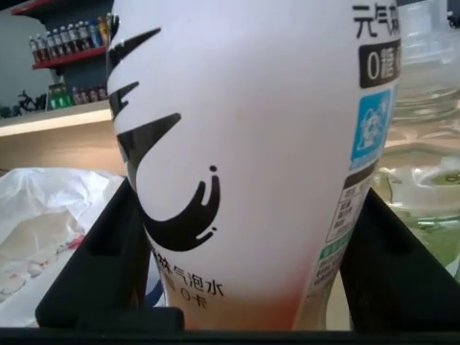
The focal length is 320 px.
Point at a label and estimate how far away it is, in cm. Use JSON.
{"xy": [375, 103], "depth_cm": 6.3}
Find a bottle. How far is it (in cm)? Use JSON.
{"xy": [82, 28], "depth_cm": 209.1}
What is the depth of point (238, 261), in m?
0.074
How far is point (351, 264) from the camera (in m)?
0.094
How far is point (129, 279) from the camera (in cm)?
8.0
